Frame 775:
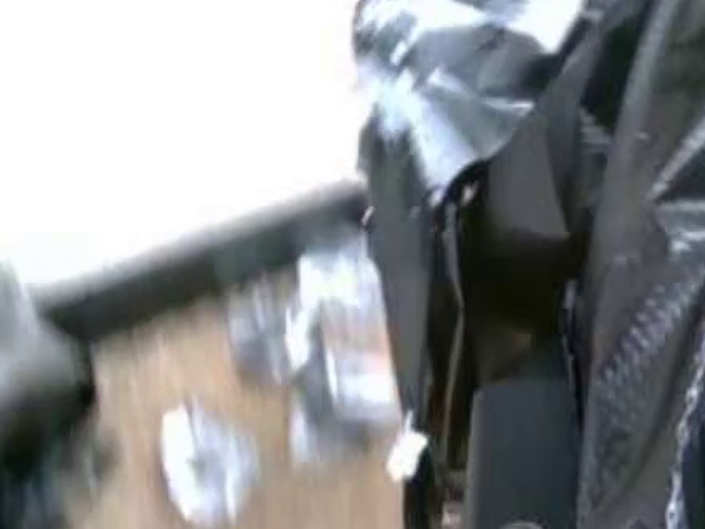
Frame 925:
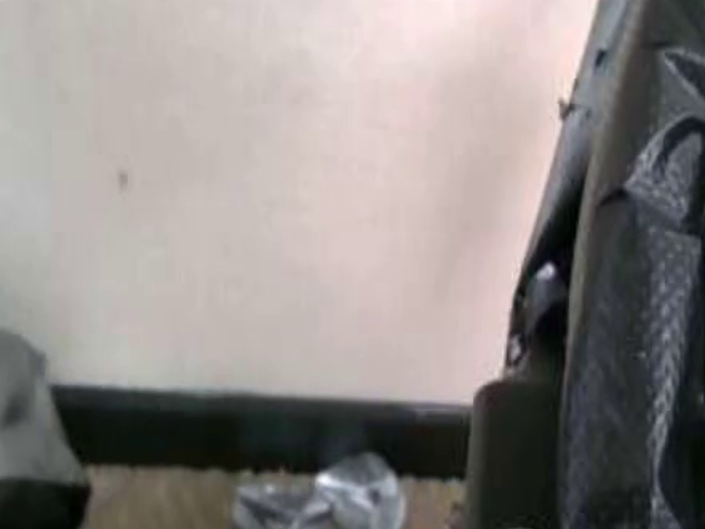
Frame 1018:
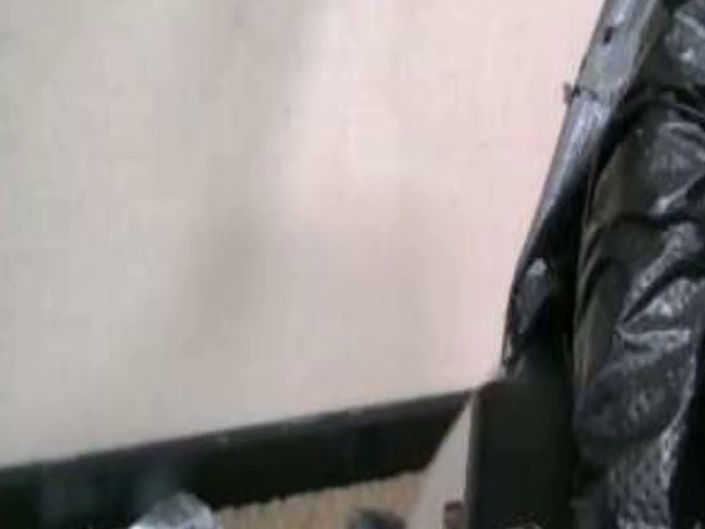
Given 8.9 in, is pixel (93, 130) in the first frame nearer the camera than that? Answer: no
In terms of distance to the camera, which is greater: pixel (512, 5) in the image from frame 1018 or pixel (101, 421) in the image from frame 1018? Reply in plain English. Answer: I'd go with pixel (101, 421) in the image from frame 1018.
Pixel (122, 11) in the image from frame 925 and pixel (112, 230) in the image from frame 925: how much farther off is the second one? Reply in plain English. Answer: Roughly 2.4 in.
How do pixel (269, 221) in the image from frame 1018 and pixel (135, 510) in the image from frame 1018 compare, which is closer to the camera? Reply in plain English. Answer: The closer one is pixel (269, 221) in the image from frame 1018.
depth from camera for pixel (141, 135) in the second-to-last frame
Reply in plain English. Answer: 15.7 in.
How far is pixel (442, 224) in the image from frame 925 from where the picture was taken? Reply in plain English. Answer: 16.9 in, roughly.
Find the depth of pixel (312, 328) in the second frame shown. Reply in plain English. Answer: Roughly 18.4 in from the viewpoint.
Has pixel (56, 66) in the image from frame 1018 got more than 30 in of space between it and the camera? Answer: no
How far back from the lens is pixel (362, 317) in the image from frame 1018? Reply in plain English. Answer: Somewhere near 20.0 in.
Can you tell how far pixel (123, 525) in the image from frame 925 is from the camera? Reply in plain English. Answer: I'd estimate 19.3 in.
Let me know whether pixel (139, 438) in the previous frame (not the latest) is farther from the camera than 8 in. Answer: yes
